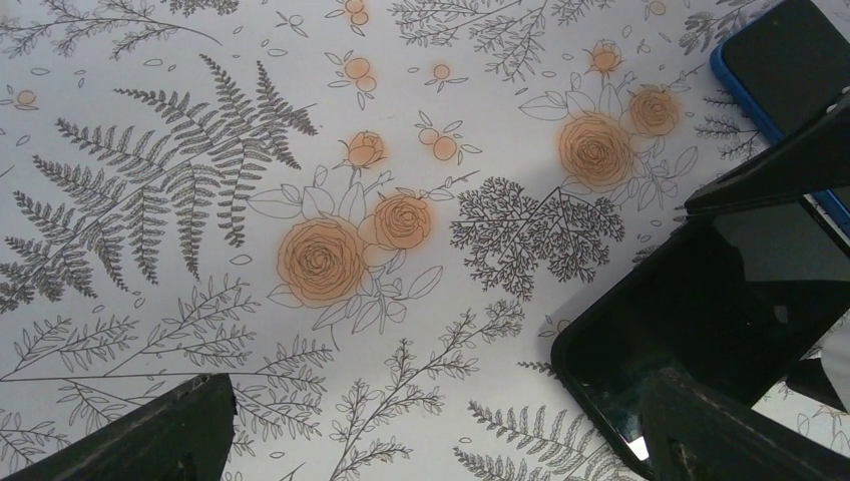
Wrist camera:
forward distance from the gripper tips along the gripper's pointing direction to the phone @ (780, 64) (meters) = 0.179
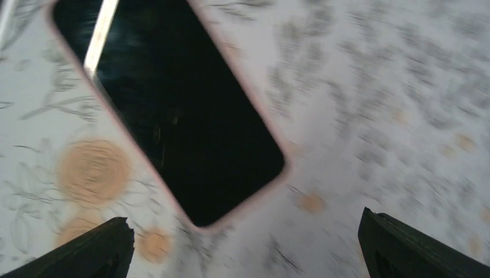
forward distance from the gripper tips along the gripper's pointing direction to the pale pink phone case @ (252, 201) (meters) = 0.060
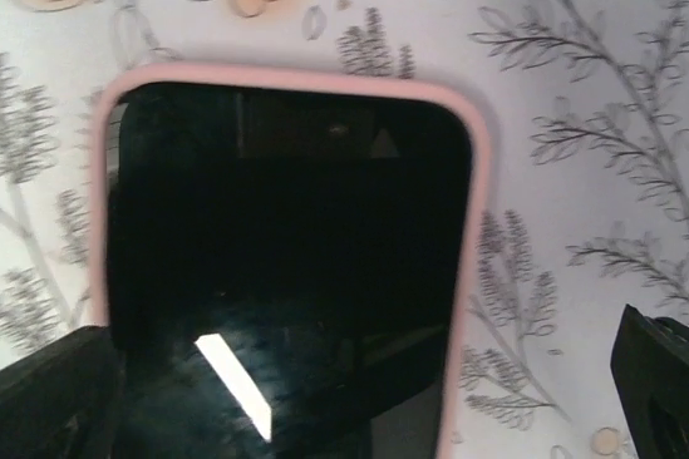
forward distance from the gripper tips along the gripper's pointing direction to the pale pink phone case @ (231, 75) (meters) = 0.034
